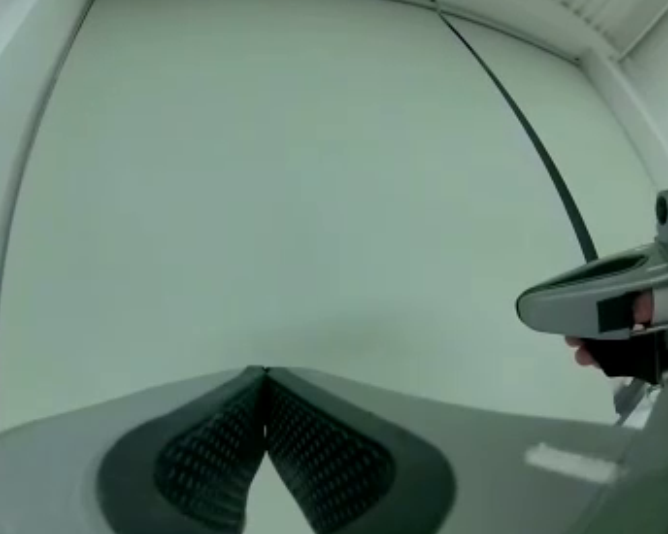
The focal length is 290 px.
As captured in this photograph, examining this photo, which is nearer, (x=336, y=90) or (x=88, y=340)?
(x=88, y=340)

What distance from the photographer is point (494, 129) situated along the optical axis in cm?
101.8

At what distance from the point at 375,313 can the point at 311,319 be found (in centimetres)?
14.1

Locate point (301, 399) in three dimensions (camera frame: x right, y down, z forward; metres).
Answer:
(-0.009, 0.043, 0.092)

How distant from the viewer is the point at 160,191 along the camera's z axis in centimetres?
54.4

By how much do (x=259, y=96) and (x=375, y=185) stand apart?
407mm

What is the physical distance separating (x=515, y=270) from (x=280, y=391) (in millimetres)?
896

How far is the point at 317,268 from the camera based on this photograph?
618 millimetres

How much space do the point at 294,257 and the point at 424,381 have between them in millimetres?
385

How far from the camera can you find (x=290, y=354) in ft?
1.81

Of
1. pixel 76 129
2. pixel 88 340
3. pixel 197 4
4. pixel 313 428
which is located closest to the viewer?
pixel 313 428

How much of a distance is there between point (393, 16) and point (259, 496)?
69.84 inches

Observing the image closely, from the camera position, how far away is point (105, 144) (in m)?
0.53

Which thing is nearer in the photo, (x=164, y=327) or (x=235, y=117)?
(x=164, y=327)

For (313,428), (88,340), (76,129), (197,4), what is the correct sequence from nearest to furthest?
(313,428) → (88,340) → (76,129) → (197,4)

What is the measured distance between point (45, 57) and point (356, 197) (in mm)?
1017

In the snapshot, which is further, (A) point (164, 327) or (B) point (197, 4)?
(B) point (197, 4)

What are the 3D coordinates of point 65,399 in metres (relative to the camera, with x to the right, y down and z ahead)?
(-0.469, 0.267, 0.377)

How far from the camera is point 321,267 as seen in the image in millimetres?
622

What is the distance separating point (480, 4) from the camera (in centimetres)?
139.9

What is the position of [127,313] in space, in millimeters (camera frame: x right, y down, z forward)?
(-380, 99, 461)

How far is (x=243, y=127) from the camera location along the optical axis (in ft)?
2.17

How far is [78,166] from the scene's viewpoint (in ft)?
1.60
